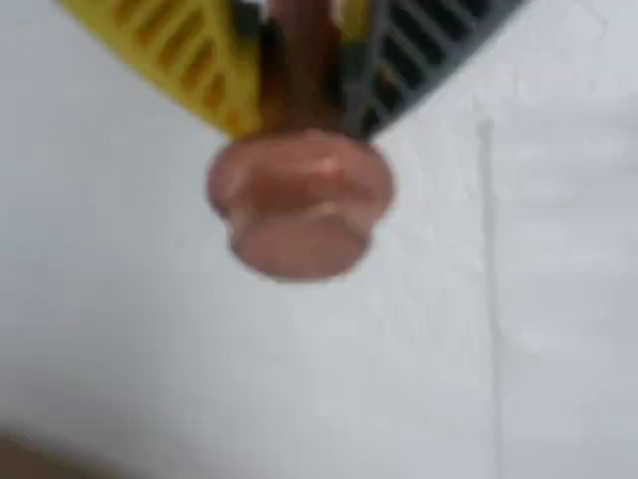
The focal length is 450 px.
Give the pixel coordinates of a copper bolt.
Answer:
[298,205]

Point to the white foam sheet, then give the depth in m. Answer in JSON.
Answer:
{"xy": [498, 348], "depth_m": 0.309}

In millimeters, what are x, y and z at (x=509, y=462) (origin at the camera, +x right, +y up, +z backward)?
(131, -148, -295)

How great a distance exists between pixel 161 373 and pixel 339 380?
0.374ft

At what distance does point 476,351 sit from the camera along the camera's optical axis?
0.307 m

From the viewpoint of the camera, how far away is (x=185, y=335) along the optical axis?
29.6 centimetres

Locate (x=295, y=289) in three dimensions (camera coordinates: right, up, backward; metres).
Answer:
(-0.009, -0.038, -0.307)

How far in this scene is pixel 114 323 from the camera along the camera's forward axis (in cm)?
29.5

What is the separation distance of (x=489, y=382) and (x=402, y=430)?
6.7 centimetres

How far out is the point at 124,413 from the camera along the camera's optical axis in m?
0.284

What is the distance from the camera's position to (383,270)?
31.4 cm

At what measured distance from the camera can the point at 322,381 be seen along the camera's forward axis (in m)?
0.296

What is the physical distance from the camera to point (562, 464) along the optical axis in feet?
0.973

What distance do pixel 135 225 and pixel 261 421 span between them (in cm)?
15.3

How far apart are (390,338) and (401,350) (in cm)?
1.1

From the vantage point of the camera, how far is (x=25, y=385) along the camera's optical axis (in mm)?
283
